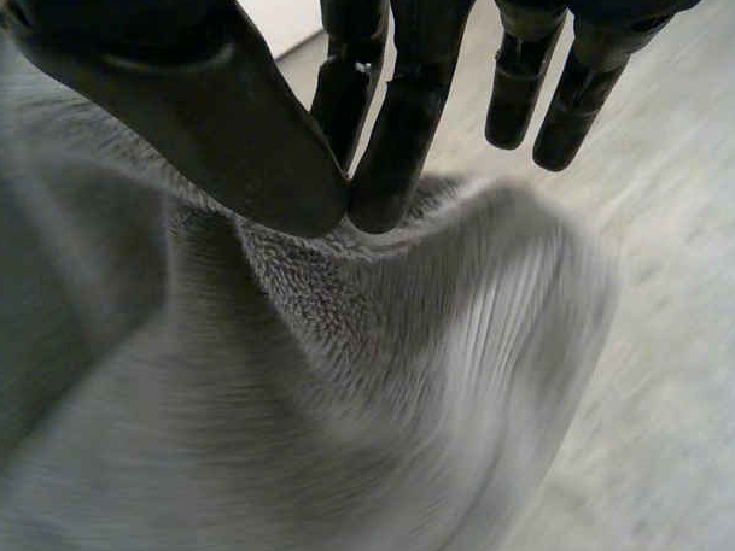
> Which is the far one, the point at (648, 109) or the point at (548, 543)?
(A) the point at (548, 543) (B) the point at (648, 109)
(B) the point at (648, 109)
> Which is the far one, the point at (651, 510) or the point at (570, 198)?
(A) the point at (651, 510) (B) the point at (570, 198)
(B) the point at (570, 198)
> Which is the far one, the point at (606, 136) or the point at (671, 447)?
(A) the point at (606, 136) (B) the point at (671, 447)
(A) the point at (606, 136)
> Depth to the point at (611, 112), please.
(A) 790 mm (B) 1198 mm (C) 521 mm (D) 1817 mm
(A) 790 mm
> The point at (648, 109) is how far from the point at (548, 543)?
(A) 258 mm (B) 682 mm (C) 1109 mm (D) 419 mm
(B) 682 mm
